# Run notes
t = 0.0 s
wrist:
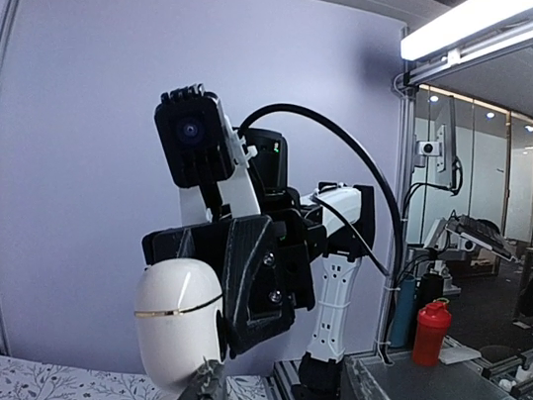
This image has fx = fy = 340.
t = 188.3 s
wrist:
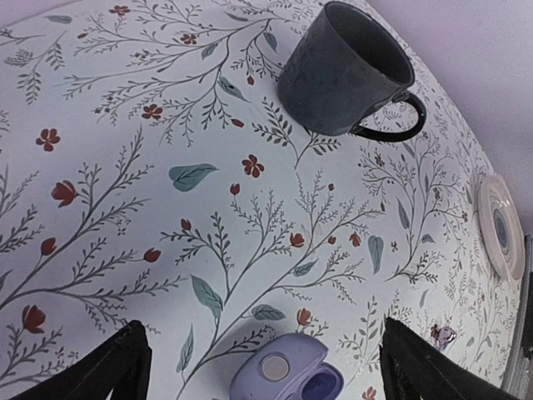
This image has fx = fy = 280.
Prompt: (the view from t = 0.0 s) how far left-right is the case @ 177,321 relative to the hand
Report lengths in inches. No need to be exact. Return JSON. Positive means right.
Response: {"right_in": -1}

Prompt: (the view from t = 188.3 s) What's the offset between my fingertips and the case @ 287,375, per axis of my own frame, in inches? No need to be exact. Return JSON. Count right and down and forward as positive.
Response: {"right_in": 0, "down_in": 2, "forward_in": 1}

